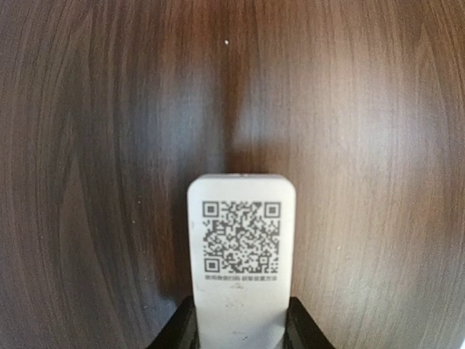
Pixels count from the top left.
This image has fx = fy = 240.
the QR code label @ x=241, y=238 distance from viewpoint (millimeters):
78
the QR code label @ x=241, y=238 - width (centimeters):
2.5
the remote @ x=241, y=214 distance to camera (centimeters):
7.8
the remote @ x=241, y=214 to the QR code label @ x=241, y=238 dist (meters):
0.008
